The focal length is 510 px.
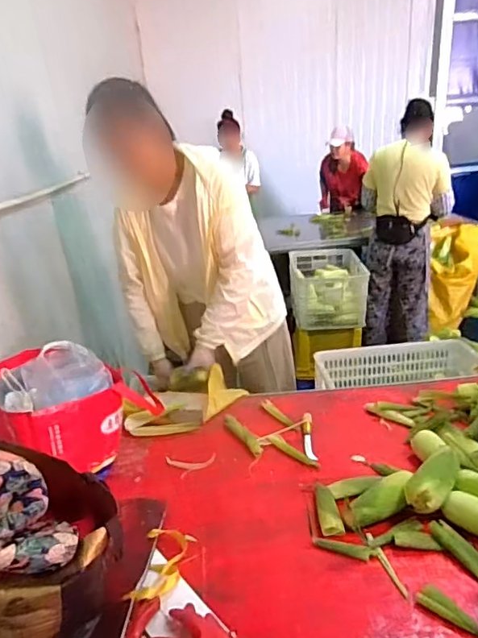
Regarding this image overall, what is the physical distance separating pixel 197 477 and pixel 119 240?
91.9 centimetres

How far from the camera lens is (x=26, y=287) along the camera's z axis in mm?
1625

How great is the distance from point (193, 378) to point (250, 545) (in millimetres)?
838

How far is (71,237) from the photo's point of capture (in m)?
2.328

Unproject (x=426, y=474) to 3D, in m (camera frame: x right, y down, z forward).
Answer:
(0.389, 0.324, 1.007)

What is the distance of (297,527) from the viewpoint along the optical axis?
3.254 feet

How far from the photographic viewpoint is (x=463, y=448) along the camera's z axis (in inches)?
45.71

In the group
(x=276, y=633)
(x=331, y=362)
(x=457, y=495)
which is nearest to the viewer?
(x=276, y=633)

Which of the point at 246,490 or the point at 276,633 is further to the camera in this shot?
the point at 246,490

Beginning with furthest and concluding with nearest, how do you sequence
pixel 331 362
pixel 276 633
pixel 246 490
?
1. pixel 331 362
2. pixel 246 490
3. pixel 276 633

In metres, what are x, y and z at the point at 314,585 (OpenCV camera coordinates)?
(0.138, 0.483, 0.856)

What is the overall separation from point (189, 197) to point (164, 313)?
1.542ft

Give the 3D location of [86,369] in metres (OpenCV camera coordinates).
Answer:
(-0.345, 0.124, 1.191)

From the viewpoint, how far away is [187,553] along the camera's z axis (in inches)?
37.17

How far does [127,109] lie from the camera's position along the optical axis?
1608mm

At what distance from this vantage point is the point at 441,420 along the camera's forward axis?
1299mm

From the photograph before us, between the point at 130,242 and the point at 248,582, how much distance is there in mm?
1233

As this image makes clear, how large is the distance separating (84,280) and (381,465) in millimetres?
1694

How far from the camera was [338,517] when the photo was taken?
99.1 centimetres

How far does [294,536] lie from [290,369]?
1119 mm

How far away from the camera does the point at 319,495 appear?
1.080 m

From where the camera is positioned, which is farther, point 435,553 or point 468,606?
point 435,553

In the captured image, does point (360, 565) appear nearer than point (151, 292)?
Yes
